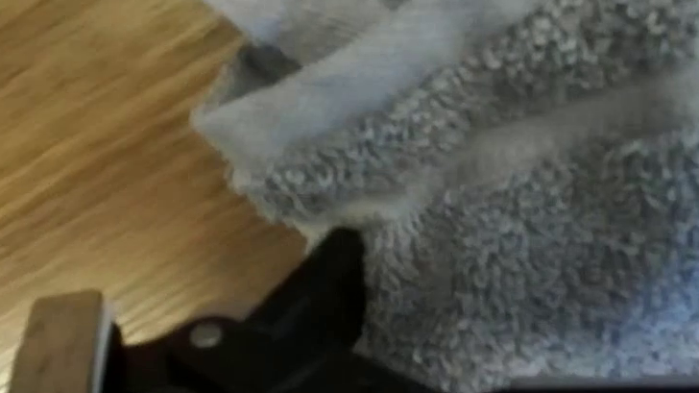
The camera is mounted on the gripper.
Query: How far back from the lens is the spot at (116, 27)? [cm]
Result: It's roughly 15.2 centimetres from the lens.
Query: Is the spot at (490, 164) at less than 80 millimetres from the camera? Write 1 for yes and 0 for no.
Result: 0
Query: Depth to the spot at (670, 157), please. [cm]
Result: Somewhere near 13.4 centimetres.
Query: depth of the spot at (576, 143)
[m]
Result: It's 0.140 metres away.
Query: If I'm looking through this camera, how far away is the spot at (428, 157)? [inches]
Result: About 5.8 inches from the camera.
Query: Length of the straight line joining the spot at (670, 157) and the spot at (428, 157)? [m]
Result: That's roughly 0.049 metres.
